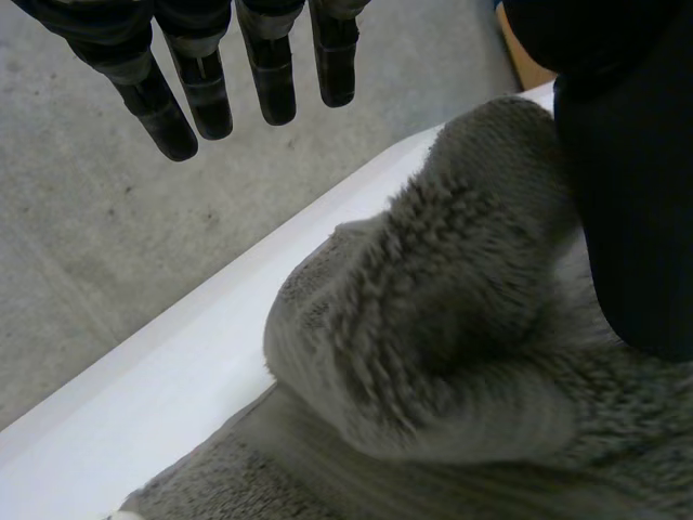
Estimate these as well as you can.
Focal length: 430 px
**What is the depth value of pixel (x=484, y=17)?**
It's about 113.2 cm away.

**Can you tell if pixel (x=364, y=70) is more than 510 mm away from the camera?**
Yes

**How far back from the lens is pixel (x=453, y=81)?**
Pixel (x=453, y=81) sits about 104.3 cm away.

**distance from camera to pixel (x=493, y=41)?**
It's 115.8 cm away.

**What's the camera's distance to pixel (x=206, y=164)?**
65.6 cm or so.

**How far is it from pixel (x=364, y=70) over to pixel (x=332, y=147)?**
approx 19.4 cm

